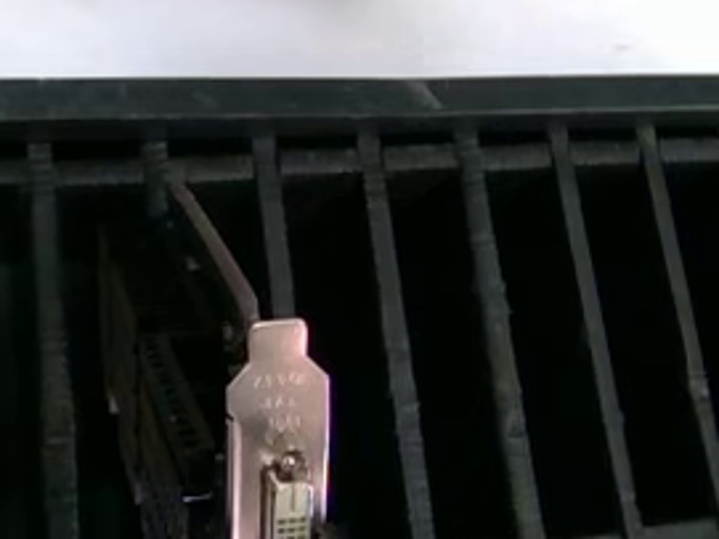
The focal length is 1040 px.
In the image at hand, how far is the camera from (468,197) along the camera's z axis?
394 millimetres

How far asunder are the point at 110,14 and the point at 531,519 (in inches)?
11.43

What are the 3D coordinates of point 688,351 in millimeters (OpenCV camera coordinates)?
(120, 29, 409)

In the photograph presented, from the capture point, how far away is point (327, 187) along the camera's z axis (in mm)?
381

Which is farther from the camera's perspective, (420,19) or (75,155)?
(420,19)

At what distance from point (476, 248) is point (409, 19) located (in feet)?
0.631

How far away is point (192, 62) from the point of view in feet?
1.607

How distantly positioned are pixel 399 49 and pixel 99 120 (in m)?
0.242

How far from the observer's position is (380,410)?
1.226 ft

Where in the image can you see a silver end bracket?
[282,521]

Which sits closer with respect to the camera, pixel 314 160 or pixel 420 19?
pixel 314 160

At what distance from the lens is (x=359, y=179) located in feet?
1.248

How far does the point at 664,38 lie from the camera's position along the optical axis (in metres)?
0.593

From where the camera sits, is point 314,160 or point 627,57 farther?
point 627,57

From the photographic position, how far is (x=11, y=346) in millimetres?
413

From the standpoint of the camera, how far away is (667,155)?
428 mm

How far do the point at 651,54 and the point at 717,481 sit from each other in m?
0.270

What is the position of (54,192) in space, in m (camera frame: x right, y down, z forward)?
(-0.101, -0.025, 0.334)
